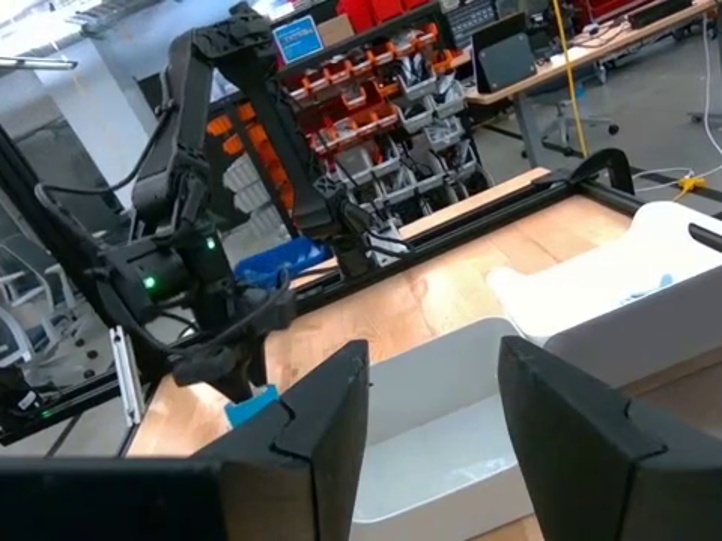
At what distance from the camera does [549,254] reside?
622mm

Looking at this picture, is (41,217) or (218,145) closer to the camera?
(41,217)

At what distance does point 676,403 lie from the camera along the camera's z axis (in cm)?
35.5

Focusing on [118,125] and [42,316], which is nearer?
[42,316]

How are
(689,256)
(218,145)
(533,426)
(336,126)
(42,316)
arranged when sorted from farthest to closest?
(42,316) > (218,145) > (336,126) > (689,256) > (533,426)

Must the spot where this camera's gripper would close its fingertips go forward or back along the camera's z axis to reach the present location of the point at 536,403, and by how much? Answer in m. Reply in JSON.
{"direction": "back", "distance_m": 0.026}

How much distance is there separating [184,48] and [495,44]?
1.894 m

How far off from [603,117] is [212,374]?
402.2cm

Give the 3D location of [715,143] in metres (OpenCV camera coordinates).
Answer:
(1.971, -0.707, 2.579)

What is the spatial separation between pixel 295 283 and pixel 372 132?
160.9 cm

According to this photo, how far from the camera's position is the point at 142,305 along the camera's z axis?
45.1 centimetres

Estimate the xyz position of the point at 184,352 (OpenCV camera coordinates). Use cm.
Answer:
(-17.6, 8.2, 49.4)

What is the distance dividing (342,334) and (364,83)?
187.0 centimetres

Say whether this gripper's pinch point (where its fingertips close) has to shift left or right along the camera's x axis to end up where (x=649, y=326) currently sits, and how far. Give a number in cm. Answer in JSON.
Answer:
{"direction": "right", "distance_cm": 20.6}

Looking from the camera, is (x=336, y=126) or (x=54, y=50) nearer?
(x=336, y=126)

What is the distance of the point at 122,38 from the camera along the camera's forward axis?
4.346 m

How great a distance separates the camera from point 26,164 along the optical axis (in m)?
0.663

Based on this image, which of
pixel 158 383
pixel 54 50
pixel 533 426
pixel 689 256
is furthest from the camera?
pixel 54 50

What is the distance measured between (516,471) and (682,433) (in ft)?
0.898

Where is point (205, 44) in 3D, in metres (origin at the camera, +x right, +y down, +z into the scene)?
(-0.178, -0.260, 0.565)

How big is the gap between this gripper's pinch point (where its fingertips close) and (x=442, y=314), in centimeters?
50.7

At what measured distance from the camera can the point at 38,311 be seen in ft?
11.437

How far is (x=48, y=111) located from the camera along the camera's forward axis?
4388mm

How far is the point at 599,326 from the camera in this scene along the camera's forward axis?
1.168 feet

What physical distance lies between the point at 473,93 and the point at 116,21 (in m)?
3.595

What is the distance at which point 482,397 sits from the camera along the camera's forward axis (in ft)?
1.447

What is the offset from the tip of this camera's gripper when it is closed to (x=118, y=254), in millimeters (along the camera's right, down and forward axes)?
(-237, -33, 344)
